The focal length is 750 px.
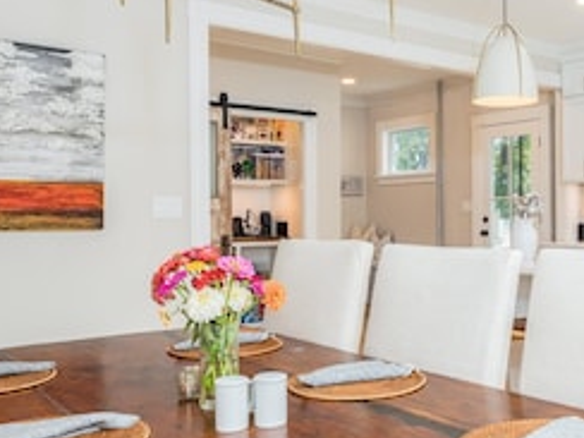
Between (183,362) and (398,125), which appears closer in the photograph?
(183,362)

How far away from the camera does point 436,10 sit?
16.0 ft

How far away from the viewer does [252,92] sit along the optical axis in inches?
249

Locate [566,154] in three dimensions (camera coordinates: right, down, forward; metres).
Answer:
(2.20, -0.52, 5.77)

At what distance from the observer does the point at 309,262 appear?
2.61 metres

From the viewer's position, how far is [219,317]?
4.92ft

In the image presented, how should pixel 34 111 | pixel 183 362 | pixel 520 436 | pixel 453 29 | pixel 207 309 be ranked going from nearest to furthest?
1. pixel 520 436
2. pixel 207 309
3. pixel 183 362
4. pixel 34 111
5. pixel 453 29

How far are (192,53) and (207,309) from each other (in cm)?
271

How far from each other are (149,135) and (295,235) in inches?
117

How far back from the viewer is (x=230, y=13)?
161 inches

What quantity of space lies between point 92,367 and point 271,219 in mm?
5067

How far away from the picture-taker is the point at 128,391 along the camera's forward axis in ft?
5.74

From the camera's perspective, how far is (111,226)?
3818 mm

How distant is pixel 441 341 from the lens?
2.01 metres

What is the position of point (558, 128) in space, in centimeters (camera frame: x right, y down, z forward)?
(223, -76, 601)

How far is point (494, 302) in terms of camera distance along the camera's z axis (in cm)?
189

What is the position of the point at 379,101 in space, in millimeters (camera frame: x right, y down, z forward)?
(1000, -1310, 8311)

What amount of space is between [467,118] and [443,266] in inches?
210

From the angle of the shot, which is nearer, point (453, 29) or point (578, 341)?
point (578, 341)

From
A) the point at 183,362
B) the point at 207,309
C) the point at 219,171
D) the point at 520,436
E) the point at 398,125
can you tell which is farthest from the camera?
the point at 398,125

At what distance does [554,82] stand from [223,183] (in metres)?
2.80

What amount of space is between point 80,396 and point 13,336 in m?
2.03

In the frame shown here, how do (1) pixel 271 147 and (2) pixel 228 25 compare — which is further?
(1) pixel 271 147
